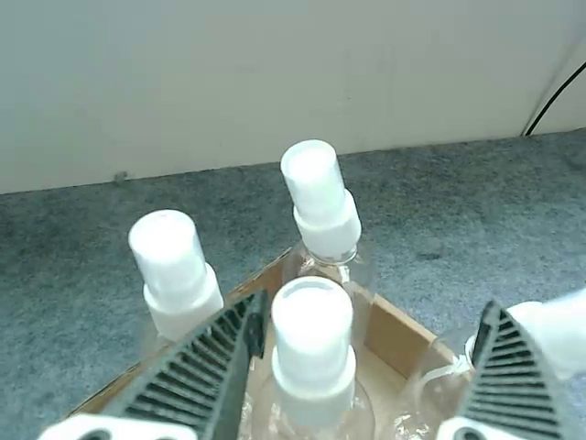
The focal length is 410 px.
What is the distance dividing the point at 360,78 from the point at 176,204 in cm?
17.6

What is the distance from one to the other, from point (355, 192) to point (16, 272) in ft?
0.821

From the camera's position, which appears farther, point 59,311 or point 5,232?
point 5,232

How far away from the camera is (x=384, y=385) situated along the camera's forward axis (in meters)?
0.227

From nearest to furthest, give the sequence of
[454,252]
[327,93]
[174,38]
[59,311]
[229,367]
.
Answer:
1. [229,367]
2. [59,311]
3. [174,38]
4. [454,252]
5. [327,93]

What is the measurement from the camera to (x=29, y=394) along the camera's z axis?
21.9 cm

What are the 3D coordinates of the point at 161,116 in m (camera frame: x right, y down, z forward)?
(-0.108, -0.078, 0.314)

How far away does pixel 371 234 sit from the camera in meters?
0.311

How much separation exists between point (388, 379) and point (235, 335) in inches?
5.96

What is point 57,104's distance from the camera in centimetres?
29.0

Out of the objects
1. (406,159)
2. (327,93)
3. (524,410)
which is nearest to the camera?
(524,410)

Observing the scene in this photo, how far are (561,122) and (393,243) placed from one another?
0.812 feet

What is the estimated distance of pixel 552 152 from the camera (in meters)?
0.395

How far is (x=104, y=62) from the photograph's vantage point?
278mm

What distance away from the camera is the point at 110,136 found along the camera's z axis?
1.035 feet

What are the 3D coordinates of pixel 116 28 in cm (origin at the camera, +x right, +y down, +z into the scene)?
(-11.9, -12.2, 26.5)

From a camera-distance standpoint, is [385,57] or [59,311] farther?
[385,57]

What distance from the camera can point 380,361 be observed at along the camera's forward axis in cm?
23.6

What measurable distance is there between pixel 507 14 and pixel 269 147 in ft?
0.696

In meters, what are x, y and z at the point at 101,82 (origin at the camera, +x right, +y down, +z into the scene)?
(-0.140, -0.095, 0.286)

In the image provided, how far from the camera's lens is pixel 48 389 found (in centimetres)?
22.1

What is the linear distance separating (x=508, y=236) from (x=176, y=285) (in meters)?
0.274
